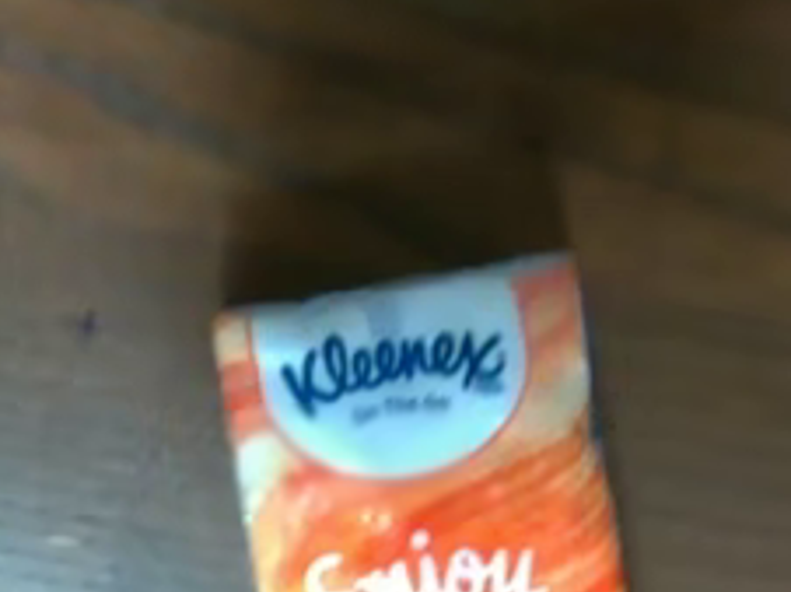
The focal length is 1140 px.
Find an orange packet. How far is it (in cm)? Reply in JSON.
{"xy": [404, 387], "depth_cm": 15.4}
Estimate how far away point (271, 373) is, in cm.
15.5
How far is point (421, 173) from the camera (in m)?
0.179
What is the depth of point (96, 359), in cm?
18.3
